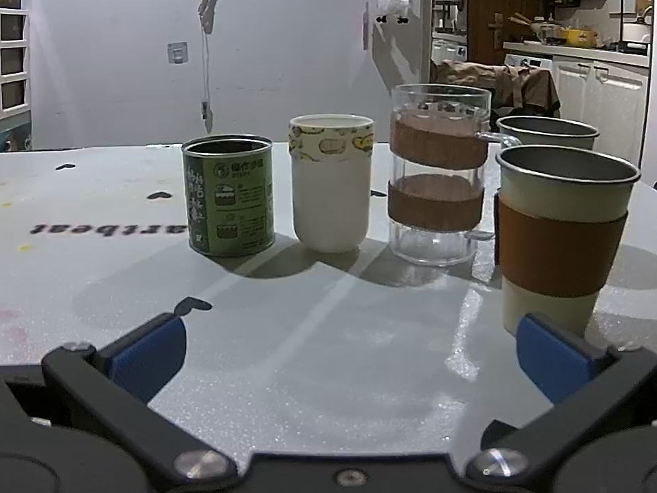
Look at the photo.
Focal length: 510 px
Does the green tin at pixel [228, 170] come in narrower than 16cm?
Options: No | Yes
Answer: Yes
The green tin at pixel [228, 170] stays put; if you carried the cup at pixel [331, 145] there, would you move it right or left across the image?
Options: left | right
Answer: left
